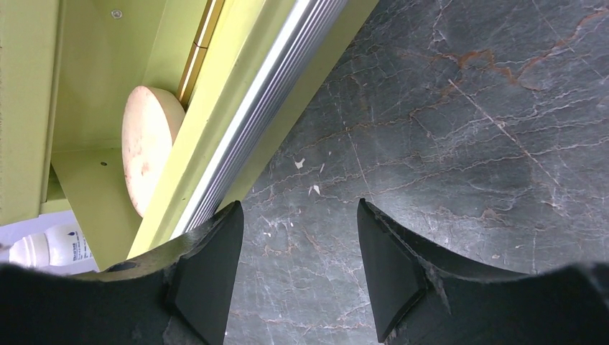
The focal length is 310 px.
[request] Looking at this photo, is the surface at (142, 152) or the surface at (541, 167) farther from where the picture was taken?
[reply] The surface at (142, 152).
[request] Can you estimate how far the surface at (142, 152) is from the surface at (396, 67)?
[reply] Around 17.0 cm.
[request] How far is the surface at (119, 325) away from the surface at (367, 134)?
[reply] Around 17.6 cm.
